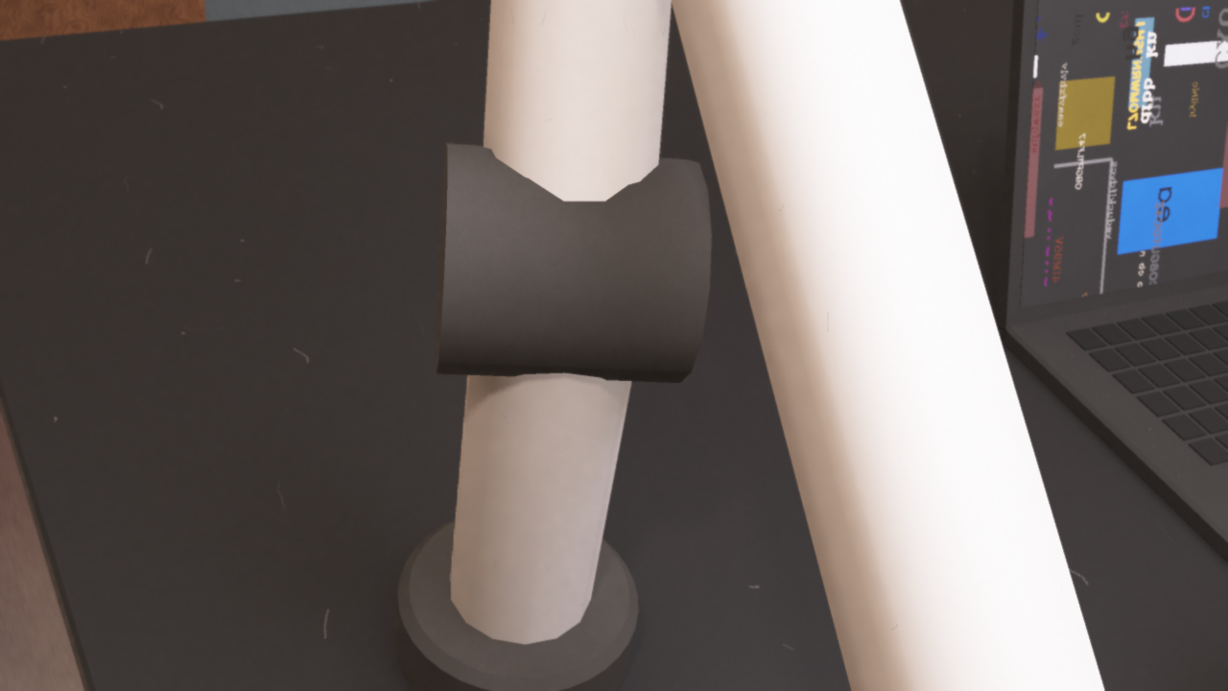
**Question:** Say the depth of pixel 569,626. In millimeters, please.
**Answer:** 465 mm

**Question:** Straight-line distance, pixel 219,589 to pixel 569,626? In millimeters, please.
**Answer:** 145 mm

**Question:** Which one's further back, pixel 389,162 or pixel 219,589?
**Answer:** Pixel 389,162

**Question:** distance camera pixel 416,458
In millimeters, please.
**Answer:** 576 mm

